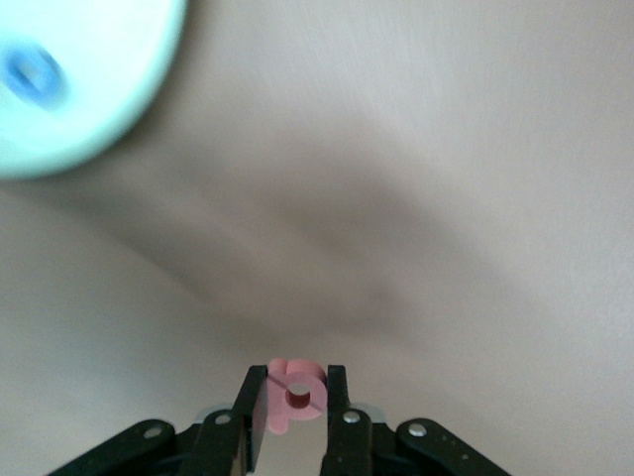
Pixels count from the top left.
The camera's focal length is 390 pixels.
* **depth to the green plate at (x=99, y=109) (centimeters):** 17.3
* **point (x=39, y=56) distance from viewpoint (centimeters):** 17.3
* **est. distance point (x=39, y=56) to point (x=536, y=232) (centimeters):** 25.4
